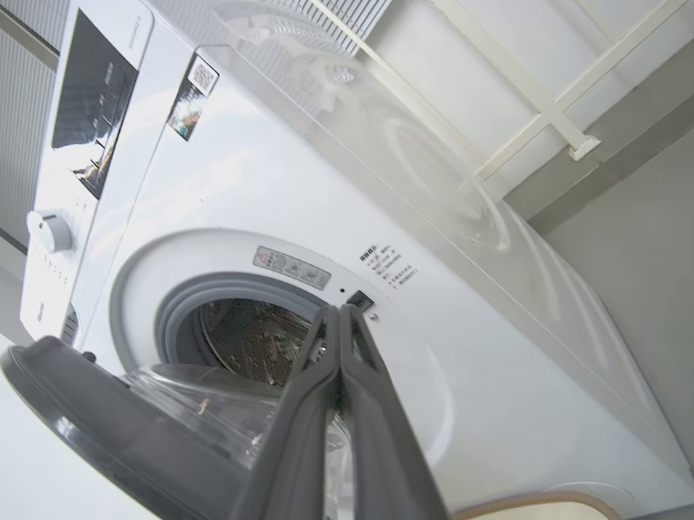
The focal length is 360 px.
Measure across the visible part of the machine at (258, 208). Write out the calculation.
Physical size ≈ 80.8 cm
Endpoints: (48, 124), (632, 359)
Size in pixels = √((632 − 48)² + (359 − 124)²) = 630 px
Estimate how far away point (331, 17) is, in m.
0.879
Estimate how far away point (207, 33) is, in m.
0.296
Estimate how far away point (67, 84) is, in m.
0.318
